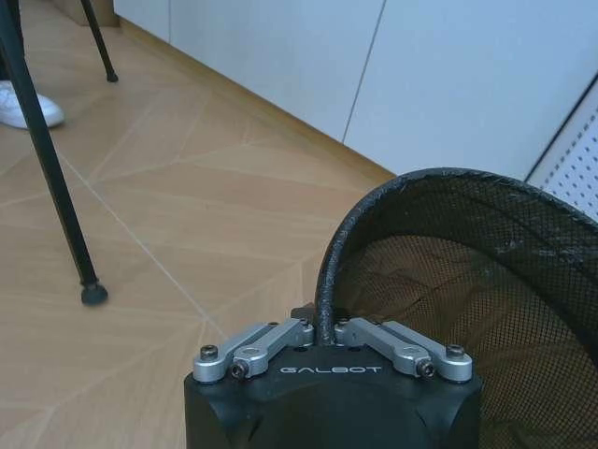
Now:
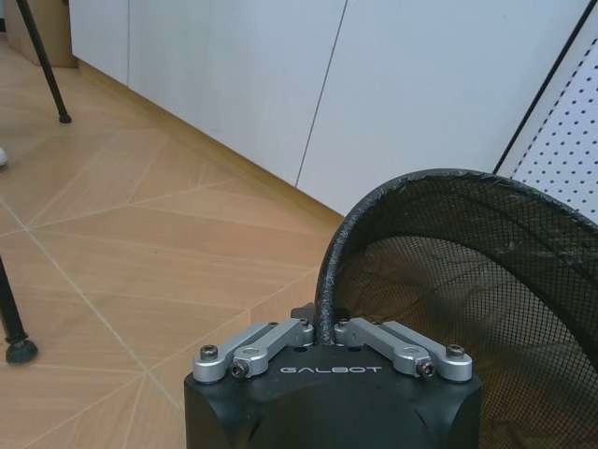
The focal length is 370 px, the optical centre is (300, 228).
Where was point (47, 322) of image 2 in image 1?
[113, 269]
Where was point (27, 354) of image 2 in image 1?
[99, 297]
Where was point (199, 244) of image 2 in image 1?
[248, 200]
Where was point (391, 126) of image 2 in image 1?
[449, 74]
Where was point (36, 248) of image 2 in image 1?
[97, 201]
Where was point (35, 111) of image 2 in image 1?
[84, 71]
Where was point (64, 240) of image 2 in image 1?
[121, 194]
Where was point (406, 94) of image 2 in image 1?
[469, 37]
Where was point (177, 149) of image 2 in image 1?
[220, 106]
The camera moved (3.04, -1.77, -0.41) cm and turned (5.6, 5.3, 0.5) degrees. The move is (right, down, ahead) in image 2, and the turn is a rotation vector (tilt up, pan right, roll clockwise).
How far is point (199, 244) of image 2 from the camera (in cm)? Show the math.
Match in image 1: (248, 200)
Lens distortion: small
With the camera's turn undone = (248, 200) rotated by (-5.6, -5.3, -0.5) degrees = (213, 237)
Shift in x = 213 − 199 = 14 px
Pixels from centre = 213 − 300 = -87 px
Depth = (focal length × move right − pixels from centre × move ahead) / shift = (370 × 3.04 − (-87) × (-0.41)) / 14 = (1124.8 − 35.67) / 14 = 1089.13 / 14 = 77.8 cm
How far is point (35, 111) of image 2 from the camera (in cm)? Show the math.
Match in image 1: (84, 71)
Lens distortion: small
With the camera's turn undone = (84, 71) rotated by (-5.6, -5.3, -0.5) degrees = (43, 106)
Shift in x = 43 − 35 = 8 px, too small to triangulate
Depth by eye ≈ 110.7 cm
